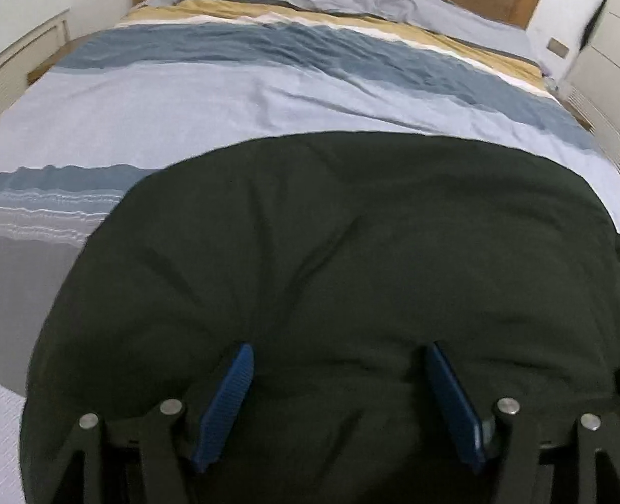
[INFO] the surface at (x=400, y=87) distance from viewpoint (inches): 19.2
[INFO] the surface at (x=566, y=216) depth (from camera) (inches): 5.4
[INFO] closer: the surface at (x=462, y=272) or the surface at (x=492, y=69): surface at (x=462, y=272)
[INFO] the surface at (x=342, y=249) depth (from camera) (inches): 5.0
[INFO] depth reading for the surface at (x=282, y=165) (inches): 6.1
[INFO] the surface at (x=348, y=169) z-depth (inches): 6.0
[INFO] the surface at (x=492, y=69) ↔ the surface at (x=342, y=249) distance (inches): 40.2
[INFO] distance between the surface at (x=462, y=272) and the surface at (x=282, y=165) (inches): 4.0
